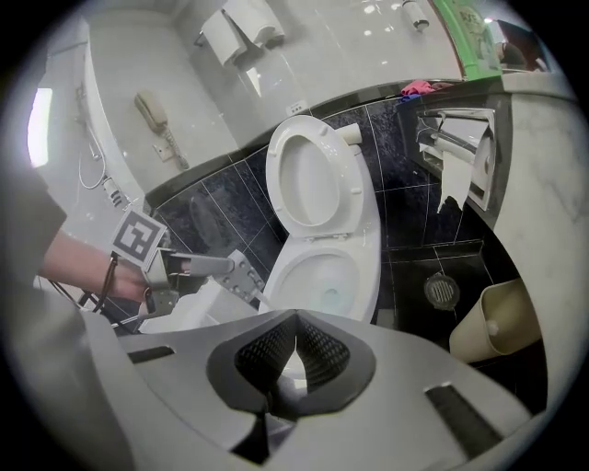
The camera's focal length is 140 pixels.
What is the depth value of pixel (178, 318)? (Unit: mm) Approx. 495 millimeters
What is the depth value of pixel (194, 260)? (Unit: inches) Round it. Approx. 7 inches
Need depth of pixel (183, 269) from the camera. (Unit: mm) Approx. 170 millimeters
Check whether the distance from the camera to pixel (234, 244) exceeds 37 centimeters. Yes
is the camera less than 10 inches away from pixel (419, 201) No
